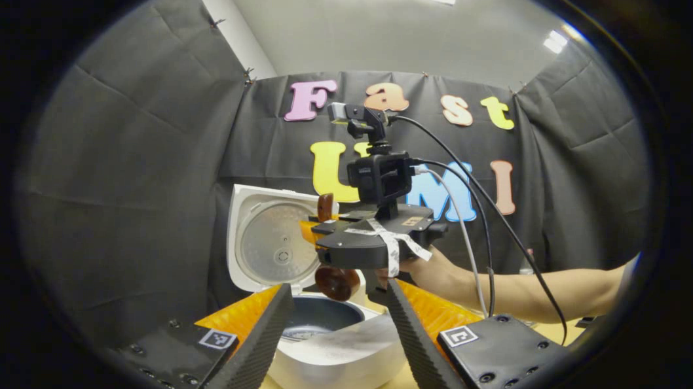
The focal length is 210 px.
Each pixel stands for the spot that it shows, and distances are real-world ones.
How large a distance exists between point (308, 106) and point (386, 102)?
0.433 meters

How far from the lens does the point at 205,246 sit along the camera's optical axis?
0.816 metres

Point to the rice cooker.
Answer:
[341, 354]

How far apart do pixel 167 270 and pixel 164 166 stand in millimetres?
487

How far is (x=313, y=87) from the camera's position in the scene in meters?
1.092

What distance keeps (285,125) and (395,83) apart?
710 mm

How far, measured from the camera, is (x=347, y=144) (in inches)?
38.81

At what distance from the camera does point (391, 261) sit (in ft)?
0.557

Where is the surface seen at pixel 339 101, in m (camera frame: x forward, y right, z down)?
(1.068, -0.032, -0.596)

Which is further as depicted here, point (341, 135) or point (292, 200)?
point (341, 135)

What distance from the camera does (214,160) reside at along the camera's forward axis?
910mm

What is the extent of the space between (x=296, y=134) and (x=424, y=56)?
197.6 cm

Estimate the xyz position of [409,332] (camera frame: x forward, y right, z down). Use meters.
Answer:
(0.082, 0.034, 0.081)

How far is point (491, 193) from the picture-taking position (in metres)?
0.871

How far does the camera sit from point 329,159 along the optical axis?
0.968 m

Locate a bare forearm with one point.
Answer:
(540,296)

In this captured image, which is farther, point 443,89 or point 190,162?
point 443,89

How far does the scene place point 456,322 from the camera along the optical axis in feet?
0.249

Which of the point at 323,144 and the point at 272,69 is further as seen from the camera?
the point at 272,69
